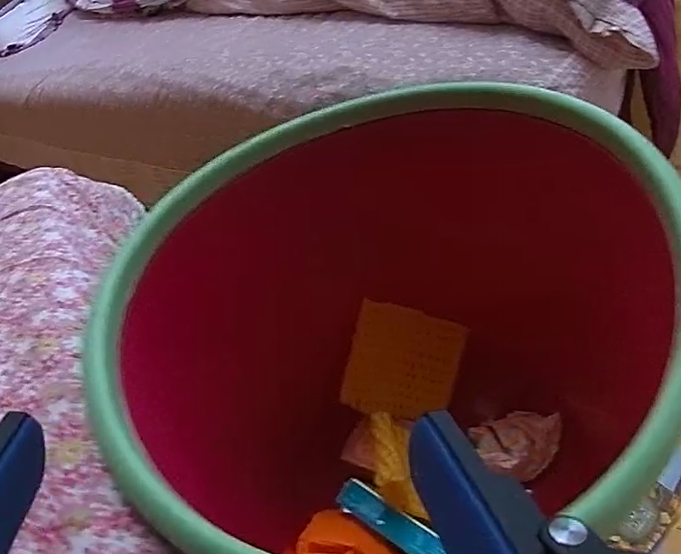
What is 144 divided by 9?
144 divided by 9 is 16.

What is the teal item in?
The round bin

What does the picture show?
A green-rimmed bin with a red inside holds a few colourful scraps and wrappers, with a bed behind it and floral fabric beside it.

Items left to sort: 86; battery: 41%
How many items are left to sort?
86 items

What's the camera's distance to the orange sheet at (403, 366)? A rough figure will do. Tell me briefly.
In this image, the depth of the orange sheet at (403, 366) is roughly 15 inches.

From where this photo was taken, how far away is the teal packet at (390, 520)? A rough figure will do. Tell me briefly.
The teal packet at (390, 520) is at a depth of 13 inches.

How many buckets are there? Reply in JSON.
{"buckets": 1}

